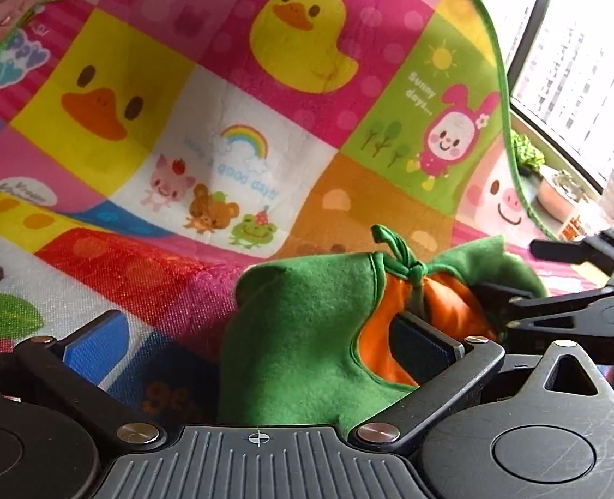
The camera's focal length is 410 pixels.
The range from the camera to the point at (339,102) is 16 inches.
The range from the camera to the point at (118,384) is 7 inches.
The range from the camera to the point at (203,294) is 9 inches.
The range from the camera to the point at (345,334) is 7 inches.
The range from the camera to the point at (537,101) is 90 inches.
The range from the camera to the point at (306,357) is 6 inches.
